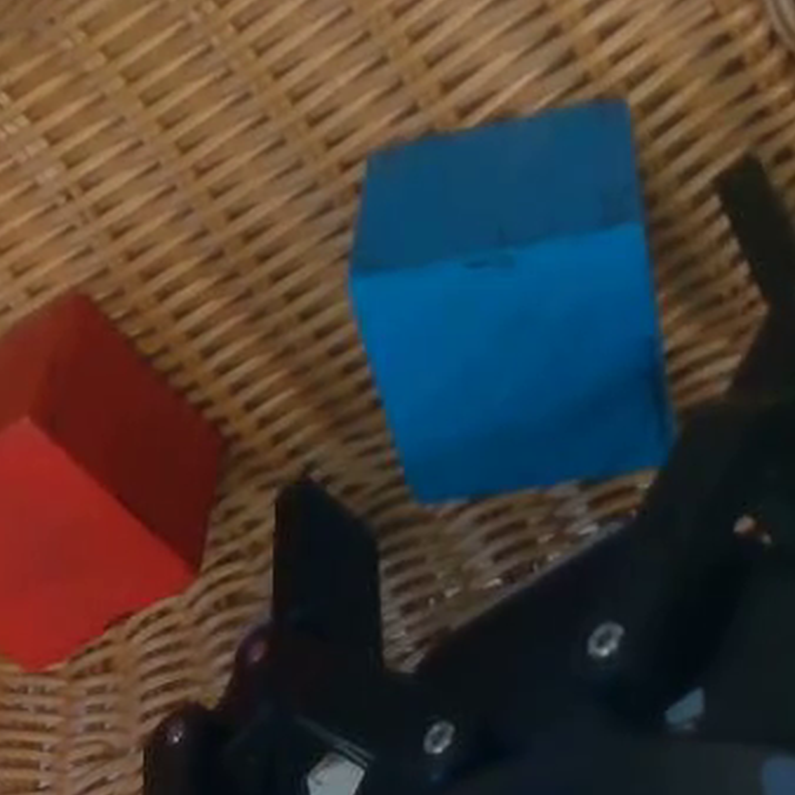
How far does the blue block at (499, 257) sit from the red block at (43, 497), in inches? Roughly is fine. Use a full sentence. The estimated distance from the blue block at (499, 257) to the red block at (43, 497) is 4 in.
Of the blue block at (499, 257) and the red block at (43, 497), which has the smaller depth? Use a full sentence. Of the blue block at (499, 257) and the red block at (43, 497), the camera is closer to the blue block.
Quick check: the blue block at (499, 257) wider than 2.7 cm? Yes
